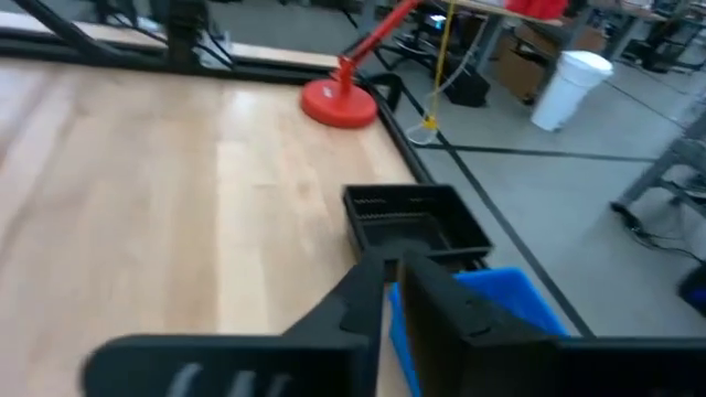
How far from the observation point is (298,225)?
44.4 centimetres

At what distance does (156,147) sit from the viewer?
492mm

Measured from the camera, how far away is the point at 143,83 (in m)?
0.608

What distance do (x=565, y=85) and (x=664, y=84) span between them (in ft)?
11.290

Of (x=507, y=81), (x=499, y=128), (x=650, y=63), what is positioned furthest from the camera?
(x=650, y=63)

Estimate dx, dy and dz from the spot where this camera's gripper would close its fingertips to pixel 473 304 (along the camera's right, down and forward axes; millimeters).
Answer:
(12, 1, -41)

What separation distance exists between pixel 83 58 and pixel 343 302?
2.458 feet

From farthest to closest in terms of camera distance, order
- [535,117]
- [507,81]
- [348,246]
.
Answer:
1. [507,81]
2. [535,117]
3. [348,246]

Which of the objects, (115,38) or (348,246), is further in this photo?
(115,38)

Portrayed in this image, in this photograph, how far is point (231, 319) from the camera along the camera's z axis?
1.103ft

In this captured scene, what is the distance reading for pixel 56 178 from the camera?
411 millimetres

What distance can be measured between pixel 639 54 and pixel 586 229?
169.15 inches

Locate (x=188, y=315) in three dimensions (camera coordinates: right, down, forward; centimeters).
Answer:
(-15.4, 10.6, 32.8)

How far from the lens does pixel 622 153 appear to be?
3.178 m

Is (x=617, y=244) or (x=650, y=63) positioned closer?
(x=617, y=244)

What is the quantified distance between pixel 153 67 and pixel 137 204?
34.9 cm

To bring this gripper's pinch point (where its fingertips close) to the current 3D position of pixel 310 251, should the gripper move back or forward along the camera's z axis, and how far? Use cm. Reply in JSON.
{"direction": "forward", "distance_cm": 30.8}

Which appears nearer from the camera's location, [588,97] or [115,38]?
[115,38]

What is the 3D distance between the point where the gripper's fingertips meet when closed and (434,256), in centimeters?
27.3

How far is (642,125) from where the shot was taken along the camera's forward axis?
3.893 metres

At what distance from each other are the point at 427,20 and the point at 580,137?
5.969ft

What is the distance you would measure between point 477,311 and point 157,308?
341mm

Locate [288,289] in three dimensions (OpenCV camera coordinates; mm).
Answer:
(-69, 92, 373)

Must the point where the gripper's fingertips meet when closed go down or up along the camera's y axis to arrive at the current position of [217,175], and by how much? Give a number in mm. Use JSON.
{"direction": "up", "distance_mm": 53}

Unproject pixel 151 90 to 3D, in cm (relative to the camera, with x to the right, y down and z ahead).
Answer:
(-34.2, -18.7, 59.6)

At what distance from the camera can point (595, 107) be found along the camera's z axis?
3.970 metres

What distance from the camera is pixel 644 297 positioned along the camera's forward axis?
5.935ft
